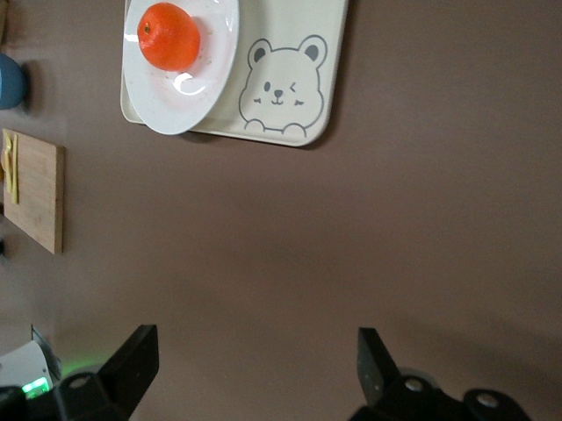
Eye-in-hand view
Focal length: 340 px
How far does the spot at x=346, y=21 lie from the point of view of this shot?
Somewhere near 0.323 m.

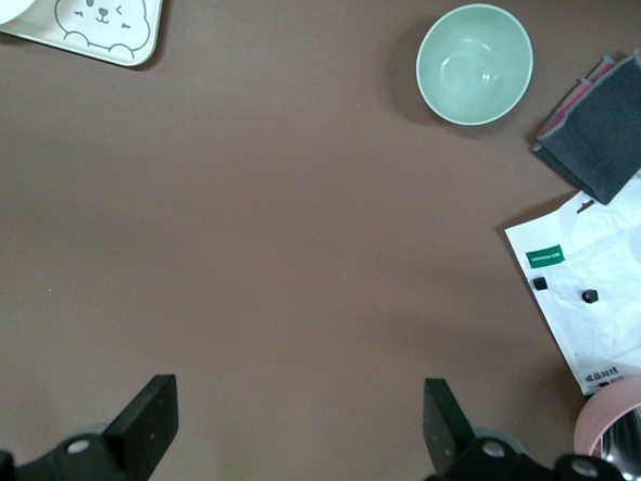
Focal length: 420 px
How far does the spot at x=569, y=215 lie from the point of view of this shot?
Somewhere near 0.503 m.

